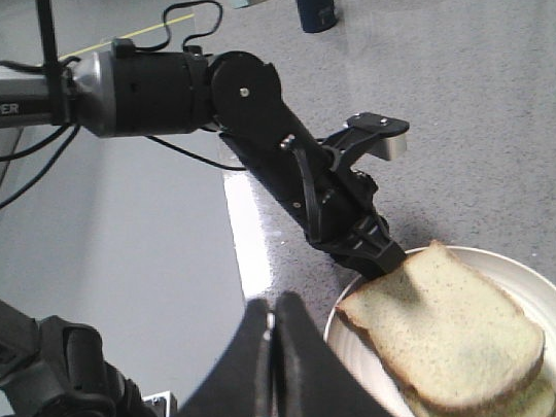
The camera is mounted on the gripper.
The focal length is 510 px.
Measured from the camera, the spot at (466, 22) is 83 cm away.
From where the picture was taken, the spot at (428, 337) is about 38 cm away.
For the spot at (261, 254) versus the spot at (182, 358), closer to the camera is the spot at (261, 254).
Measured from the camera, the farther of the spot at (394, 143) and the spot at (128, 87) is the spot at (394, 143).
